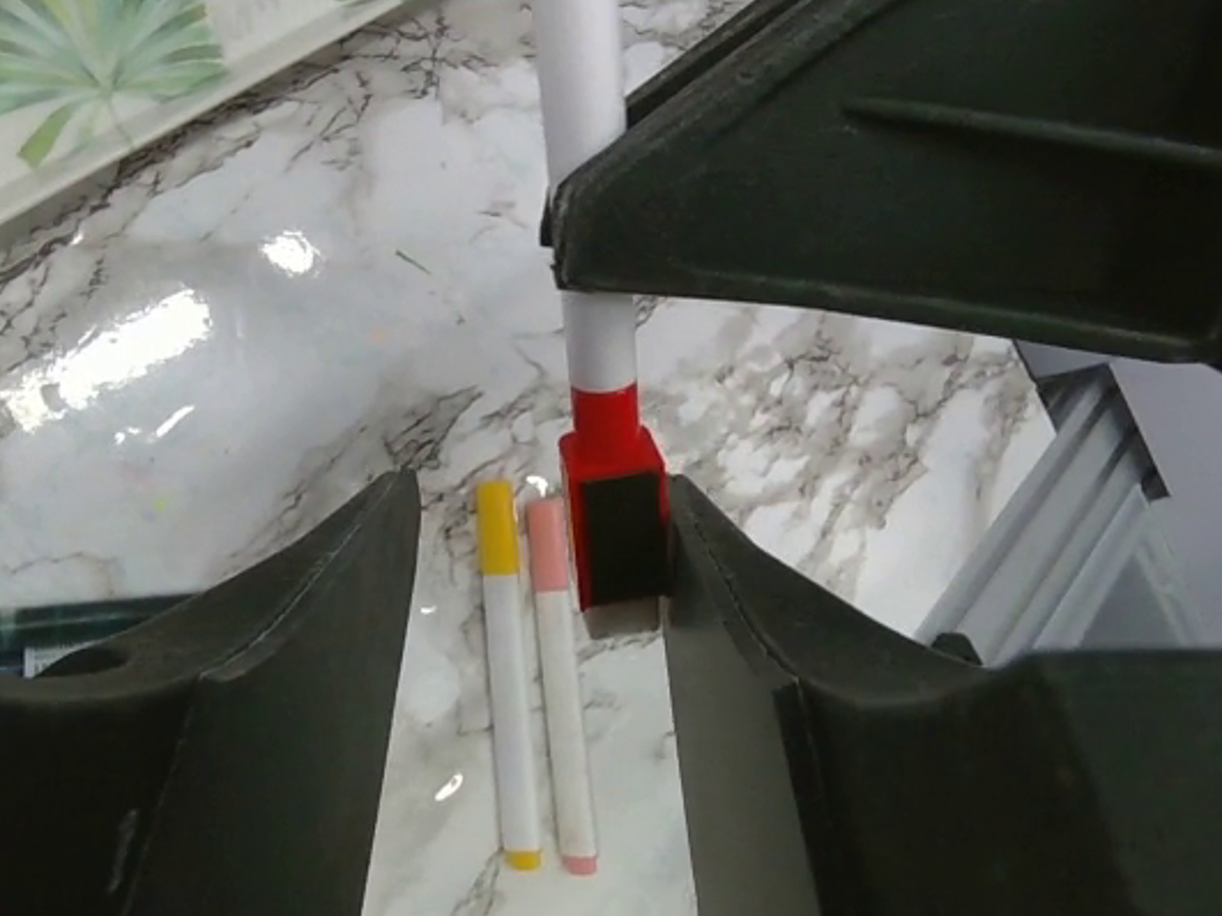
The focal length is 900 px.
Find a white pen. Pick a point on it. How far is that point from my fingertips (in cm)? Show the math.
Where the fingertips would meet: pixel (535, 498), depth ≈ 14.9 cm
White pen: pixel (546, 512), depth ≈ 30.5 cm
Ahead = object depth − fingertip depth = 30.5 − 14.9 = 15.6 cm
Right of the fingertips ≈ -0.3 cm
Down from the fingertips ≈ 2.5 cm
Total distance = √(ahead² + right² + down²) = √(15.6² + (-0.3)² + 2.5²) = 15.8 cm
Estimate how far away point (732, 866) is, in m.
0.08
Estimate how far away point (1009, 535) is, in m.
0.46
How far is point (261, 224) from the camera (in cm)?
27.6
